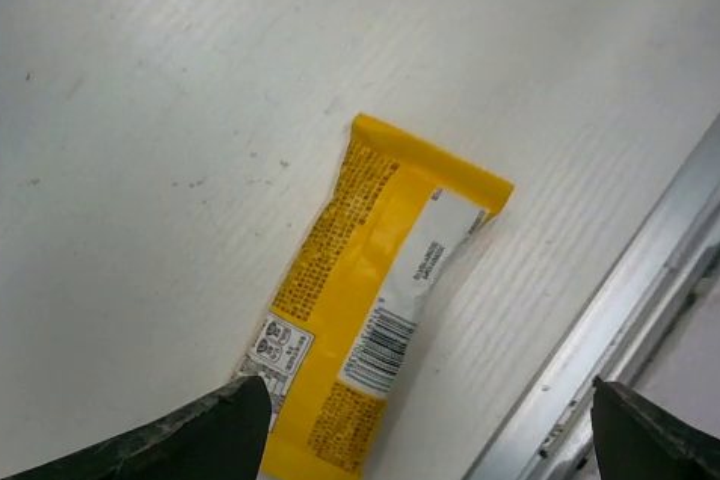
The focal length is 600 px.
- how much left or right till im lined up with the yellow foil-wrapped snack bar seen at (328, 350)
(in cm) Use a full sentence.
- The lateral offset of the yellow foil-wrapped snack bar seen at (328, 350) from the gripper fingertips is 4 cm to the left.
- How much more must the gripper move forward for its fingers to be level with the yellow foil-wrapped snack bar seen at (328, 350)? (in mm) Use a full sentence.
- Measured along the approach axis, the fingertips are short of the yellow foil-wrapped snack bar seen at (328, 350) by 52 mm.
